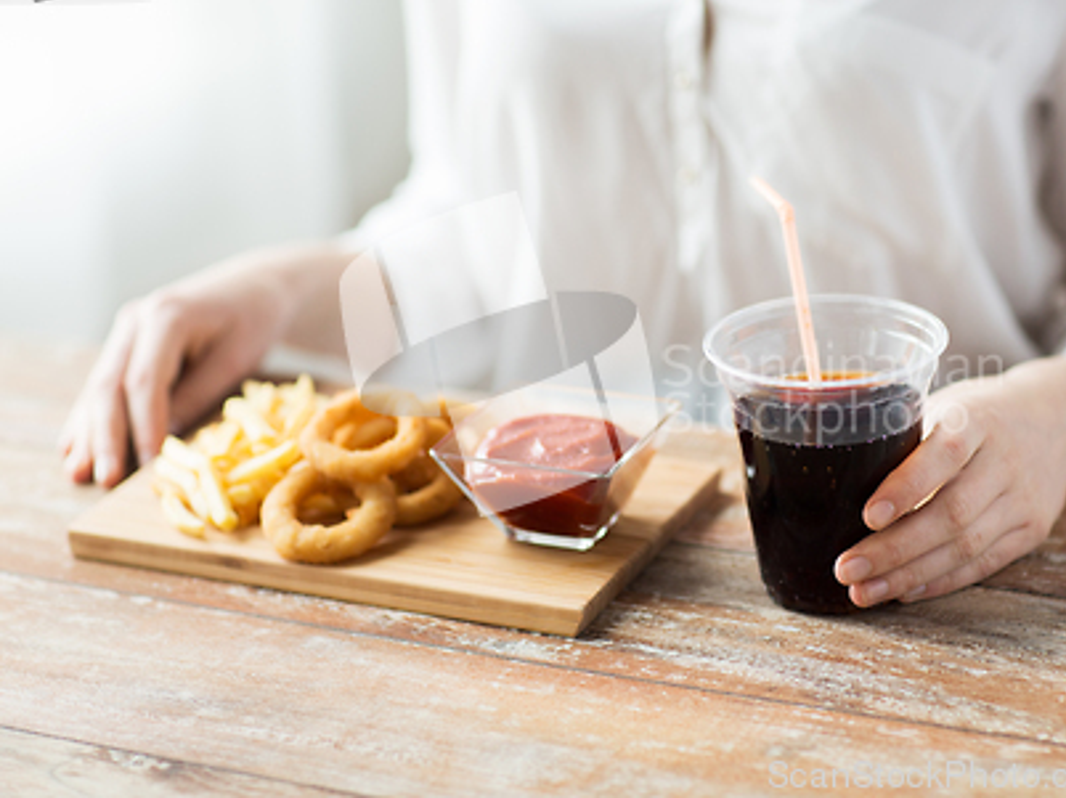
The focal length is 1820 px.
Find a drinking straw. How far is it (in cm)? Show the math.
Position in the image: (796, 277)
Opposite edges: (757, 176), (818, 383)
Span in the image = √((818 - 757)² + (383 - 176)²) = 216 px
Physical span ≈ 8.0 cm
Distance from the camera = focal length · physical span / span in the image = 1820 · 8.0 / 216 = 67.4 cm
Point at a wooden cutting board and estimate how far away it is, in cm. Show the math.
Position in the image: (425, 558)
Opposite edges: (75, 552), (711, 494)
Span in the image = √((711 - 75)² + (552 - 494)²) = 639 px
Physical span ≈ 26.2 cm
Distance from the camera = focal length · physical span / span in the image = 1820 · 26.2 / 639 = 74.6 cm
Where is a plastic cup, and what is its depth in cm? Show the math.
Position in the image: (823, 428)
Opposite edges: (791, 608), (847, 295)
Span in the image = √((847 - 791)² + (608 - 295)²) = 318 px
Physical span ≈ 12.1 cm
Distance from the camera = focal length · physical span / span in the image = 1820 · 12.1 / 318 = 69.3 cm
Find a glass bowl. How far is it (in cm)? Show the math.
Position in the image: (547, 483)
Opposite edges: (452, 478), (656, 446)
Span in the image = √((656 - 452)² + (478 - 446)²) = 206 px
Physical span ≈ 8.4 cm
Distance from the camera = focal length · physical span / span in the image = 1820 · 8.4 / 206 = 74.2 cm
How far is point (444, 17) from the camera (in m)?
1.05
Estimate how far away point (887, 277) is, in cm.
95.6
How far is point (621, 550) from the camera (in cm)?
74.8
